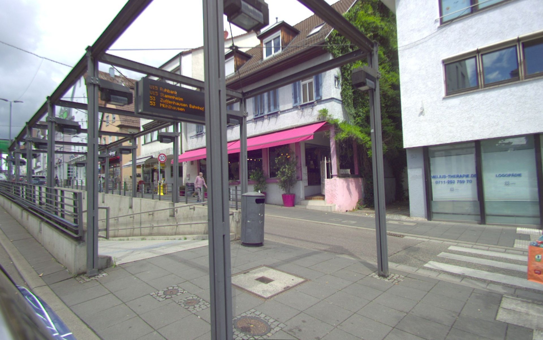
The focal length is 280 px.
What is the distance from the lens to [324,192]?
13325mm

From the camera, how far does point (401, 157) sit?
15.2 m

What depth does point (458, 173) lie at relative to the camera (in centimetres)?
942

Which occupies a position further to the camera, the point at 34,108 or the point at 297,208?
the point at 297,208

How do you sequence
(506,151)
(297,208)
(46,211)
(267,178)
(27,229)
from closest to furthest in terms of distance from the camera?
(46,211) < (27,229) < (506,151) < (297,208) < (267,178)

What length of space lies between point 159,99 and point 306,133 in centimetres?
795

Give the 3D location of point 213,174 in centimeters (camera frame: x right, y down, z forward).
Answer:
(-359, 33, 1890)

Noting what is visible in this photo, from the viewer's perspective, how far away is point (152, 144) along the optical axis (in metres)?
25.1

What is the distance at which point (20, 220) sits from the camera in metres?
7.69

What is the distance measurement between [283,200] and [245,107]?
8.90 metres

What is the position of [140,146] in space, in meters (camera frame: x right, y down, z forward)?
(-12.03, -2.05, 26.82)

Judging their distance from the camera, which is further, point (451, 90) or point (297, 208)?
point (297, 208)

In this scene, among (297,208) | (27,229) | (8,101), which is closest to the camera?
(27,229)

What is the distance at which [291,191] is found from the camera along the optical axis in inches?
557

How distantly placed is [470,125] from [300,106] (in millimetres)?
7082

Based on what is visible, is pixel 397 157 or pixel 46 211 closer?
pixel 46 211

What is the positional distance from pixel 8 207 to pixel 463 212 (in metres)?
15.8

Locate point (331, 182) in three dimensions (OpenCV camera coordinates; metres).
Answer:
(2.87, 0.57, 12.52)

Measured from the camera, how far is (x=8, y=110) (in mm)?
26160

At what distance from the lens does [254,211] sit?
11.8 meters

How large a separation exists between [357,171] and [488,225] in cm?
593

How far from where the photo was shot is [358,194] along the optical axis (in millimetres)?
13490

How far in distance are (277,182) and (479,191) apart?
8.29m
